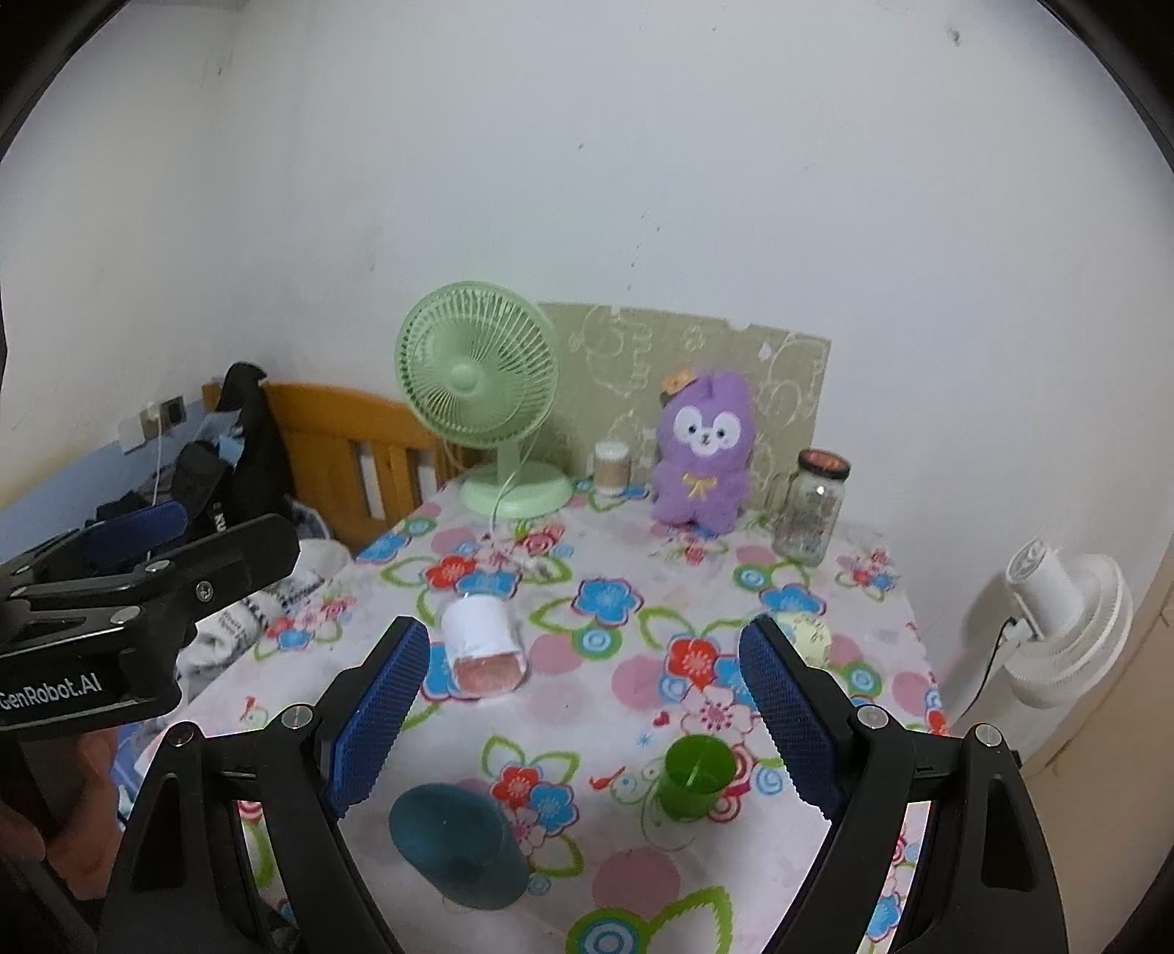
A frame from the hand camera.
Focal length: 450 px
Splitting the image with a vertical line between the white-wrapped cup located at [483, 650] and the purple plush, is the purple plush in the right or left part? Return JSON.
Answer: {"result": "right"}
If this camera image were flipped horizontally twice, which side of the white-wrapped cup located at [483, 650] would the purple plush be on: left or right? Return JSON.
Answer: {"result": "right"}
If the green cup located at [698, 763] started tipping sideways toward the green fan, which side of the green cup located at [698, 763], left or right as the camera sees it, would need a brace? Return JSON.
Answer: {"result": "left"}
Suppose a haze effect is added that grows stronger toward the top of the picture; which of the green cup located at [698, 763] or the purple plush looks hazier? Return JSON.
Answer: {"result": "the purple plush"}
Which direction should the green cup located at [698, 763] be pushed, toward the camera or away from the camera, so it ends up the same distance from the lens as the purple plush? Return JSON.
Answer: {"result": "away from the camera"}
A rope from the camera is just long enough to reach the purple plush. Would it reach the green cup located at [698, 763] too? Return JSON.
Answer: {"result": "yes"}
